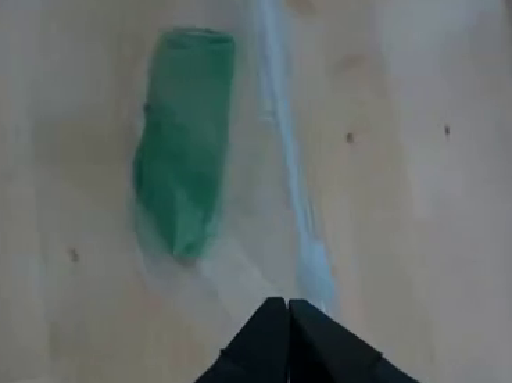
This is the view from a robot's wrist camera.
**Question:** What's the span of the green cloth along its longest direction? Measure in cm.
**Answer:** 13.1

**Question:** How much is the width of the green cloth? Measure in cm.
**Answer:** 4.7

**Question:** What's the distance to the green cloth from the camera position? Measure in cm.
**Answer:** 25.0

